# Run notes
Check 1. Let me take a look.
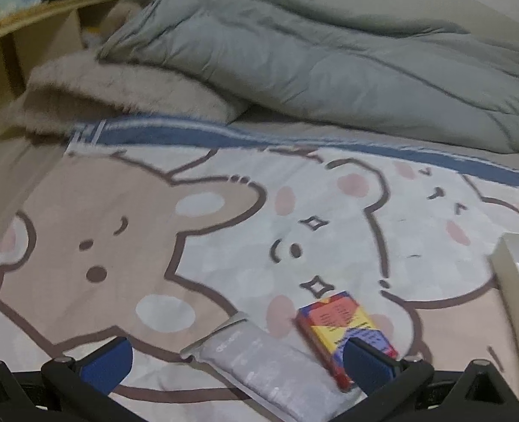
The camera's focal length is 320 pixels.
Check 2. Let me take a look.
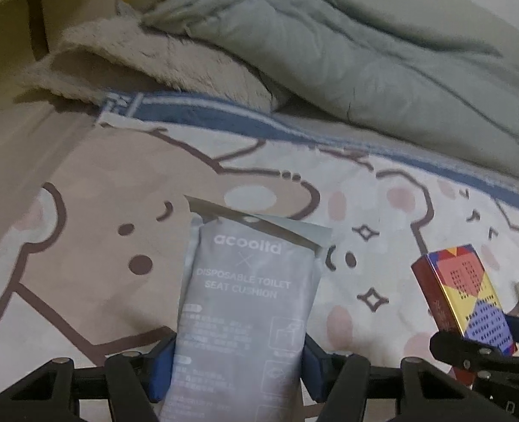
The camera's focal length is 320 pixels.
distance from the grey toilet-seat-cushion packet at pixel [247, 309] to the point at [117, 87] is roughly 530 mm
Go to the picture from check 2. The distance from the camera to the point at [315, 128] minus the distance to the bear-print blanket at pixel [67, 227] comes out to 311 mm.
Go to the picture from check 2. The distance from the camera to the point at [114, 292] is 270 mm.
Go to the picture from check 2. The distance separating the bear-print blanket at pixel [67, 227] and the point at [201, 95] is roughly 306 mm.
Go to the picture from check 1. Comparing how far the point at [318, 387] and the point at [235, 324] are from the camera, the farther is the point at [235, 324].
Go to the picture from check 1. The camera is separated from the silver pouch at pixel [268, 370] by 239 mm.
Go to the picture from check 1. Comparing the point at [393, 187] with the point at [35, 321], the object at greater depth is the point at [393, 187].
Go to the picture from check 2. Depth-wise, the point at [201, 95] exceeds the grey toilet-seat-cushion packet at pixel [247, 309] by 373 mm.
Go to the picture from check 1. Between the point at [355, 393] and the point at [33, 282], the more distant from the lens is the point at [33, 282].
